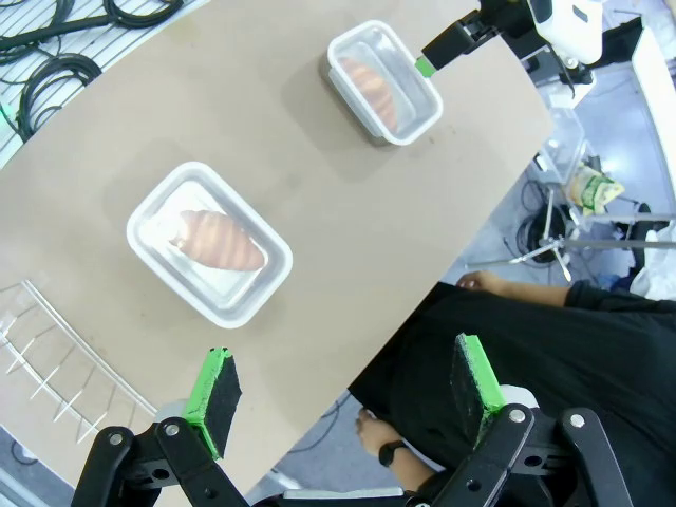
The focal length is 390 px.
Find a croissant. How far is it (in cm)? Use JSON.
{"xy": [209, 238], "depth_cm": 45.0}
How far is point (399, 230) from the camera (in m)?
0.61
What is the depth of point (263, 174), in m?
0.52
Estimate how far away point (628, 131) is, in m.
2.30
